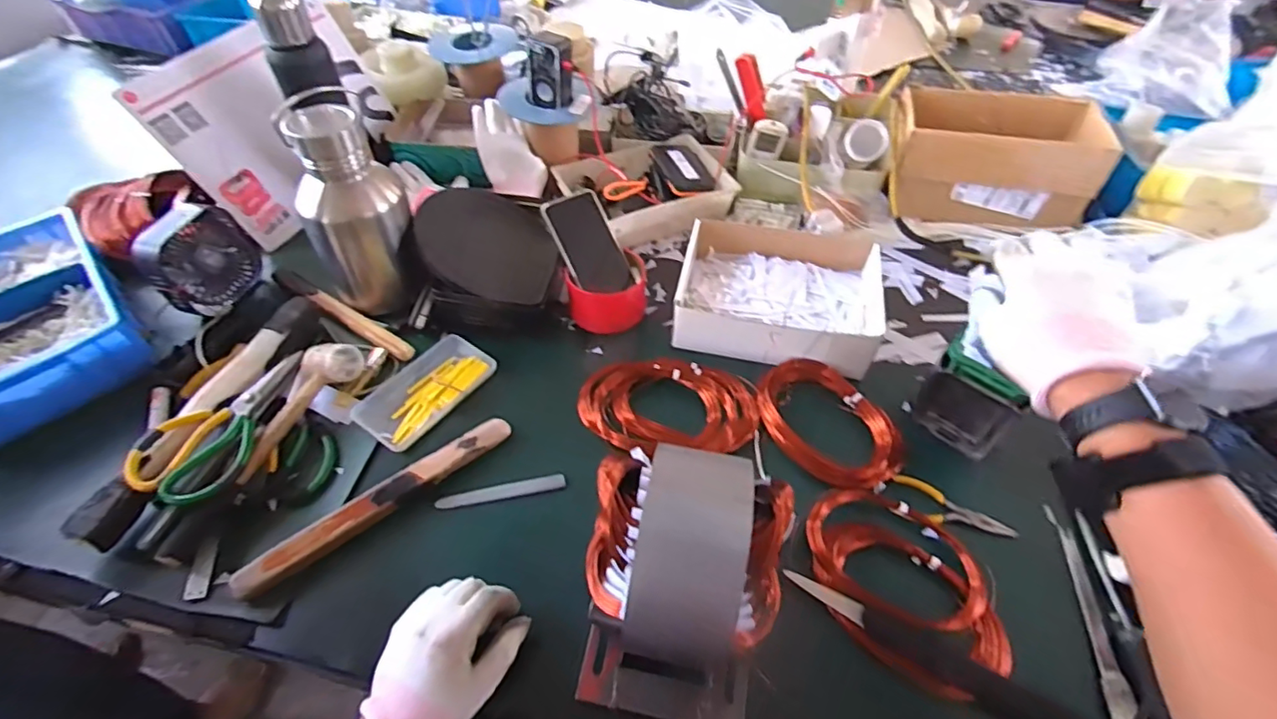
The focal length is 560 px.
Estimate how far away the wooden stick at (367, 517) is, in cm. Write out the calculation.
Opposite edges: (230, 593), (508, 423)
Physical size ≈ 32.8 cm
Size in the image = √((508 - 230)² + (593 - 423)²) = 326 px
Depth = focal length · physical size / size in the image = 560 · 32.8 / 326 = 56.3 cm
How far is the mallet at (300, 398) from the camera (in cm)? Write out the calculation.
Opposite edges: (235, 481), (366, 357)
Physical size ≈ 19.6 cm
Size in the image = √((366 - 235)² + (481 - 357)²) = 180 px
Depth = focal length · physical size / size in the image = 560 · 19.6 / 180 = 61.0 cm
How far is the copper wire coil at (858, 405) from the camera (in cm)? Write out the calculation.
Opposite edges: (764, 374), (888, 480)
Physical size ≈ 18.5 cm
Size in the image = √((888 - 764)² + (480 - 374)²) = 163 px
Depth = focal length · physical size / size in the image = 560 · 18.5 / 163 = 63.6 cm
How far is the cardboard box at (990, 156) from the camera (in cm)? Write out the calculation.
Opposite edges: (894, 145), (1119, 159)
Physical size ≈ 34.5 cm
Size in the image = √((1119 - 894)² + (159 - 145)²) = 225 px
Depth = focal length · physical size / size in the image = 560 · 34.5 / 225 = 85.9 cm
